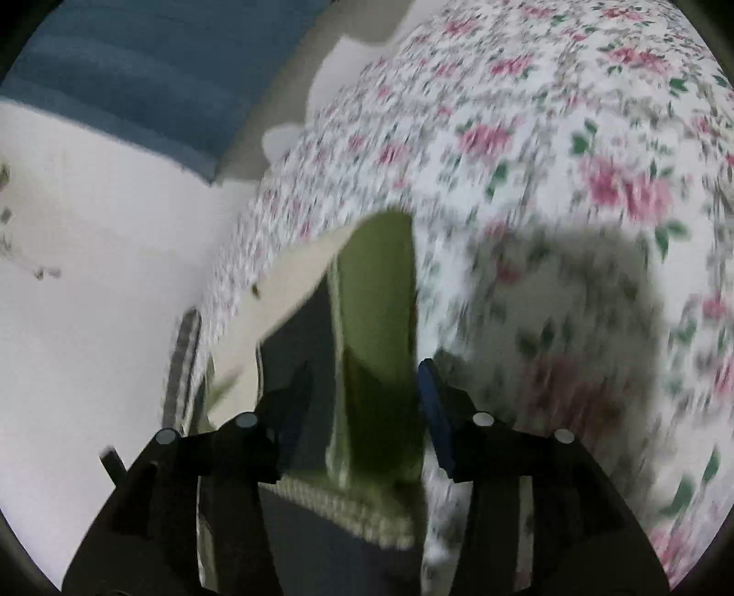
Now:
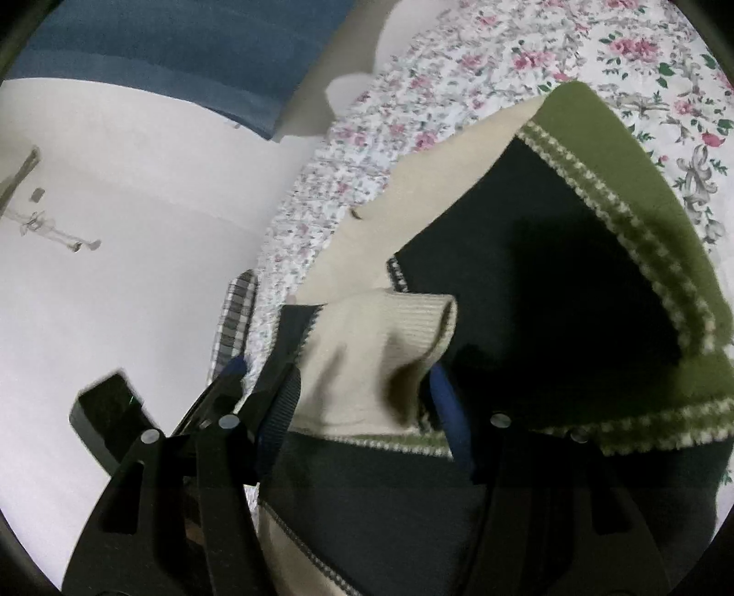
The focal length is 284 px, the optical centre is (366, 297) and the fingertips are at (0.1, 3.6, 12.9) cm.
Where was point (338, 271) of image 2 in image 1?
[238, 339]
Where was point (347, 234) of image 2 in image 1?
[248, 309]
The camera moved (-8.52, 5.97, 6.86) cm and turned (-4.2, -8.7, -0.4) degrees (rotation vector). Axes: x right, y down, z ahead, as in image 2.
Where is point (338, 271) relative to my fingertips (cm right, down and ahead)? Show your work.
Same point in image 1: (238, 339)
Lens distortion: too large to triangulate
Depth by eye ≈ 32.3 cm
Right of the camera = (x - centre x) × depth / focal length = (338 - 366) × 32.3 / 284 = -3.2 cm
Down from the camera = (y - centre y) × depth / focal length = (271 - 297) × 32.3 / 284 = -3.0 cm
Offset = (right, down, depth) - fingertips = (-3.2, -3.0, 32.3) - (0.1, 3.6, 12.9) = (-3.3, -6.6, 19.4) cm
Between the fingers? no
